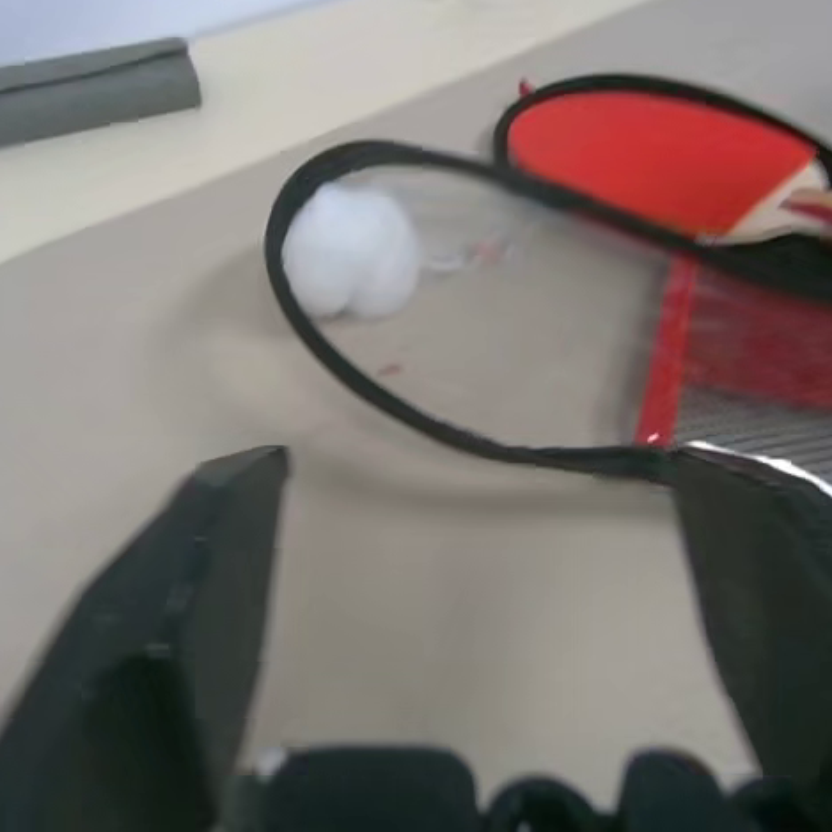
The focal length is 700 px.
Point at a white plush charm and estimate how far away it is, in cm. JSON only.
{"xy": [353, 251], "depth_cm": 26.7}
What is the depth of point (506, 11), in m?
0.574
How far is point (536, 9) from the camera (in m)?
0.575
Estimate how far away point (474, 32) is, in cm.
54.0
